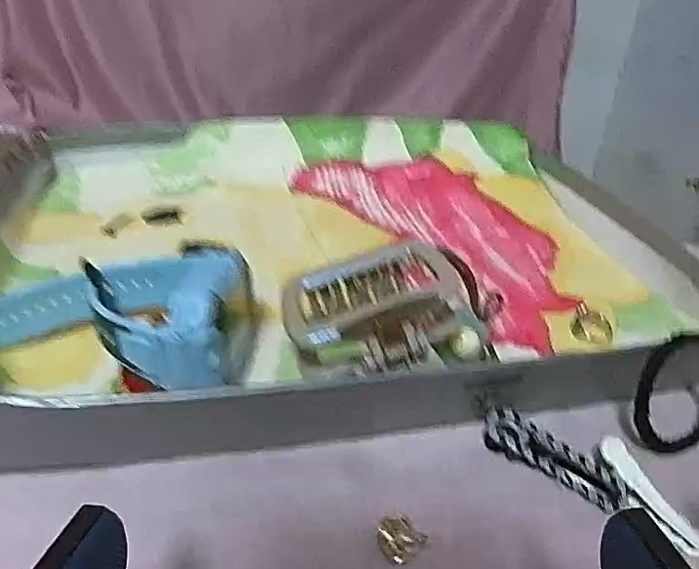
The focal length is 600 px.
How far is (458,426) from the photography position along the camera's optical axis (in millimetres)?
209

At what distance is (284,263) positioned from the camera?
288 mm

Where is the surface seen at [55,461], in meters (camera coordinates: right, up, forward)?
(-0.092, -0.053, 0.165)

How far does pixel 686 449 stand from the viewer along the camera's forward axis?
0.21 m

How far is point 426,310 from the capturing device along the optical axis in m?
0.20

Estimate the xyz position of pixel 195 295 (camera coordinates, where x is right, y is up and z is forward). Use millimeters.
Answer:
(-48, -3, 185)

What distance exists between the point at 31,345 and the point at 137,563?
0.10 m

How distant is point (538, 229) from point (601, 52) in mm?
1282

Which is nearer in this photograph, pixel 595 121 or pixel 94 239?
pixel 94 239

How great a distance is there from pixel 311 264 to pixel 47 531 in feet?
0.58

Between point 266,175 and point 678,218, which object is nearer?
point 266,175

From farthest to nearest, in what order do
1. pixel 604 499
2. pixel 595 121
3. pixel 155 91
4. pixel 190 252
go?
pixel 595 121 → pixel 155 91 → pixel 190 252 → pixel 604 499

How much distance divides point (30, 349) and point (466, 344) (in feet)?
0.55

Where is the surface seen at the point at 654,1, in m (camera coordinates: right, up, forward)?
(0.768, 0.747, 1.275)

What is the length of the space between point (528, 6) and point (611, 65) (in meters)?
0.32

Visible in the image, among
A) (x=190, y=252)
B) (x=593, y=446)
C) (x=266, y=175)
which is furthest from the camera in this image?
(x=266, y=175)

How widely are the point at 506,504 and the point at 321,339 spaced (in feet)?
0.27

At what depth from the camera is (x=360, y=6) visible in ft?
3.90

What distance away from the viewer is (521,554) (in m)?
0.17

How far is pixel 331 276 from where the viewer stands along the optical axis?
0.22m

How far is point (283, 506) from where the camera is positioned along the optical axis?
0.17 m

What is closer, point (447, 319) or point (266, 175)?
point (447, 319)

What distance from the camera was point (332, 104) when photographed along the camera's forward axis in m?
1.31
